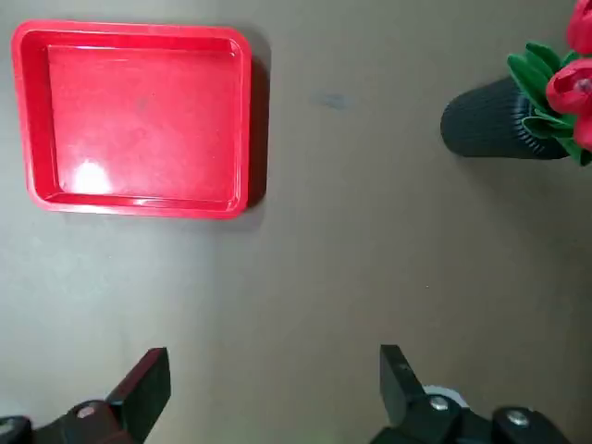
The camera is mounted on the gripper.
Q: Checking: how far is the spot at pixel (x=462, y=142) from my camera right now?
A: 47.7 cm.
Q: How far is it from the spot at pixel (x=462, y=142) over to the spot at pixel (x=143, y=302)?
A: 54.3 cm.
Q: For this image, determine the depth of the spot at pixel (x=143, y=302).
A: 59.1 cm.
